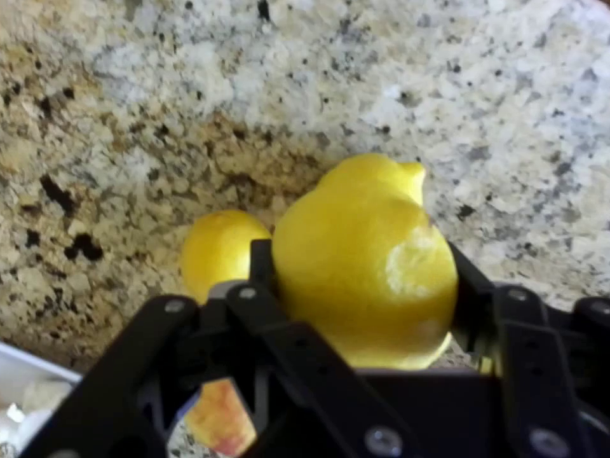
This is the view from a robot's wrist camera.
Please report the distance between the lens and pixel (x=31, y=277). 32.6 cm or so.
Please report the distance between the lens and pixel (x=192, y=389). 11.7 cm or so.
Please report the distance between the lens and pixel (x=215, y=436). 26.9 cm or so.
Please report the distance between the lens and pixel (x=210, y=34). 25.8 cm or so.
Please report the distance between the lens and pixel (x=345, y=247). 14.0 cm or so.
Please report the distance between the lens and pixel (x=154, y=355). 9.5 cm or so.
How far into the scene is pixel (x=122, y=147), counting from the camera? 28.5 cm or so.
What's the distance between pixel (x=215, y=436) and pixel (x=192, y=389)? Somewhere around 17.4 cm.
